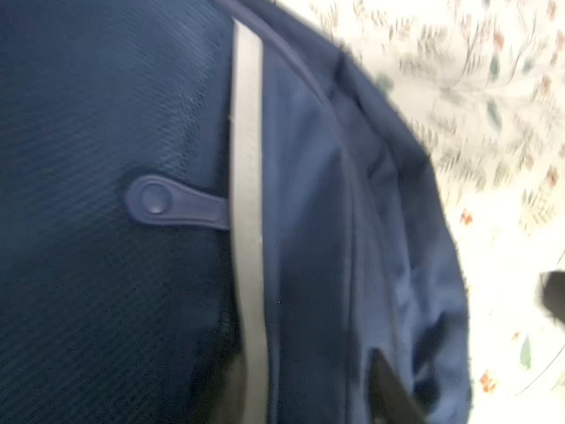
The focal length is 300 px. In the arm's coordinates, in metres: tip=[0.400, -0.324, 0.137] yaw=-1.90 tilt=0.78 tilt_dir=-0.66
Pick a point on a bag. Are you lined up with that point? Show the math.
Bag: pixel (152, 190)
Going straight down, the gripper lands at: (244, 323)
Error right in the image ≈ -0.046 m
Error up in the image ≈ 0.049 m
Image right, in the arm's axes = (cos(yaw), sin(yaw)) = (cos(-1.90), sin(-1.90)) = (-0.323, -0.946)
Image up, in the arm's axes = (-sin(yaw), cos(yaw)) = (0.946, -0.323)
Move = error right × image right + error up × image up = -0.046 × (-0.323, -0.946) + 0.049 × (0.946, -0.323) = (0.061, 0.028) m
Target = tip + move = (0.400, -0.324) + (0.061, 0.028) = (0.461, -0.296) m
Distance to move = √(0.061² + 0.028²) = 0.067 m
Lined up (within 0.02 m)? 0.067 ≥ 0.02, so no
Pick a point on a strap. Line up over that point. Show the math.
Strap: pixel (245, 145)
Going straight down, the gripper lands at: (244, 323)
Error right in the image ≈ -0.019 m
Error up in the image ≈ 0.068 m
Image right, in the arm's axes = (cos(yaw), sin(yaw)) = (cos(-1.90), sin(-1.90)) = (-0.323, -0.946)
Image up, in the arm's axes = (-sin(yaw), cos(yaw)) = (0.946, -0.323)
Move = error right × image right + error up × image up = -0.019 × (-0.323, -0.946) + 0.068 × (0.946, -0.323) = (0.070, -0.004) m
Target = tip + move = (0.400, -0.324) + (0.070, -0.004) = (0.470, -0.328) m
Distance to move = √(0.070² + (-0.004)²) = 0.070 m
Already lined up (within 0.02 m)? 0.070 ≥ 0.02, so no
